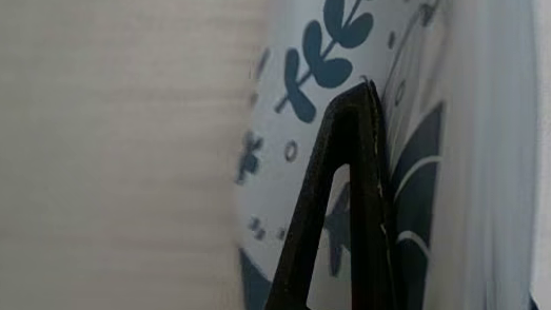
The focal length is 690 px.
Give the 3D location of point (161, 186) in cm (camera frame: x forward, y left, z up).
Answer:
(20.7, 3.3, -0.9)

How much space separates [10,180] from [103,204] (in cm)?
3.0

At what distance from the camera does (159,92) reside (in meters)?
0.22

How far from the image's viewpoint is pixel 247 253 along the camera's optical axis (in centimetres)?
19.6

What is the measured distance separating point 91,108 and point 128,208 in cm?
3.6

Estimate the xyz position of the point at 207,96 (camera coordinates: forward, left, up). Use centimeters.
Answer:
(21.7, 2.1, 1.9)

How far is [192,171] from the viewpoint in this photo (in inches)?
8.20

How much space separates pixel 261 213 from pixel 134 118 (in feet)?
0.18

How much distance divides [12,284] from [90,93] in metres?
0.06

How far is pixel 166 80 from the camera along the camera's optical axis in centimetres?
22.0

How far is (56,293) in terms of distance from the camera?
7.75 inches

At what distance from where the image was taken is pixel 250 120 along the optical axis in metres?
0.21

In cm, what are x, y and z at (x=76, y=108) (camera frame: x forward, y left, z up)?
(21.8, 6.2, 1.5)

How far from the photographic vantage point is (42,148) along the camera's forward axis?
0.21 m

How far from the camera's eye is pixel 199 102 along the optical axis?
217 mm

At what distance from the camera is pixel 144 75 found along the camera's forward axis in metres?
0.22
